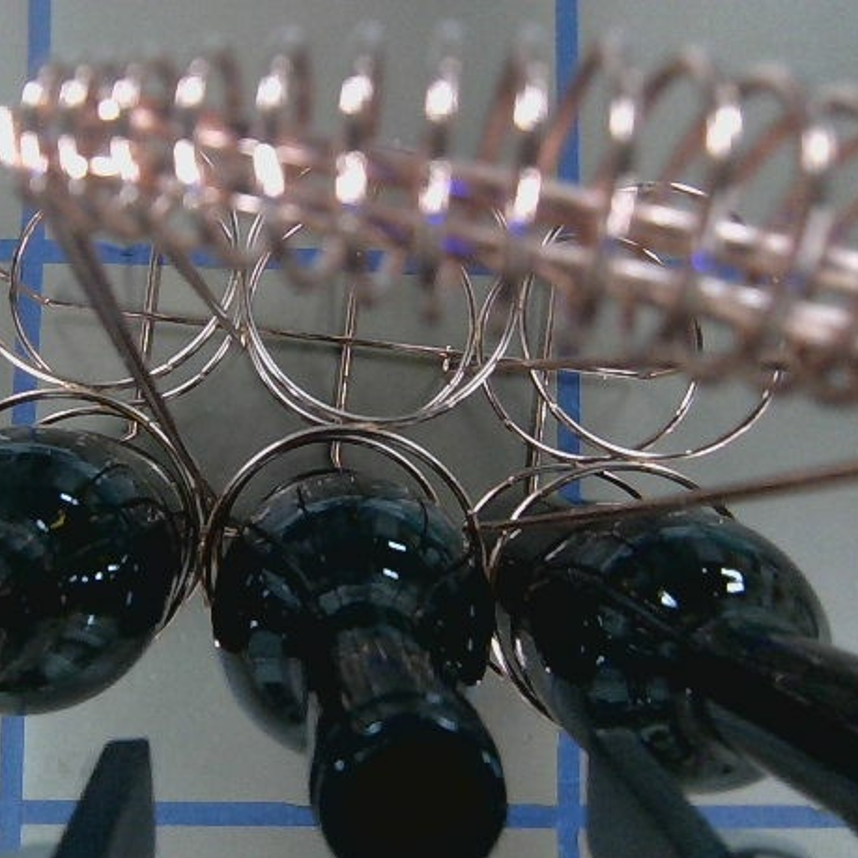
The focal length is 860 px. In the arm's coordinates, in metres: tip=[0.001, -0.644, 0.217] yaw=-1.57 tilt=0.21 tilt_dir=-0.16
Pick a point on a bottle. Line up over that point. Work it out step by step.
Bottle: at (354, 602)
Going straight down, the gripper lands at: (366, 768)
Gap right in the image ≈ 0.000 m
Gap up in the image ≈ 0.029 m
Image right, in the arm's axes = (cos(yaw), sin(yaw)) = (cos(-1.57), sin(-1.57)) = (0.001, -1.000)
Image up, in the arm's axes = (-sin(yaw), cos(yaw)) = (1.000, 0.001)
Move = gap right · image right + gap up · image up = 0.000 · (0.001, -1.000) + 0.029 · (1.000, 0.001) = (0.029, 0.000) m
Goal = tip + move = (0.001, -0.644) + (0.029, 0.000) = (0.030, -0.644) m
Distance to move = √(0.029² + 0.000²) = 0.029 m
Lined up already (within 0.02 m)? 0.029 ≥ 0.02, so no
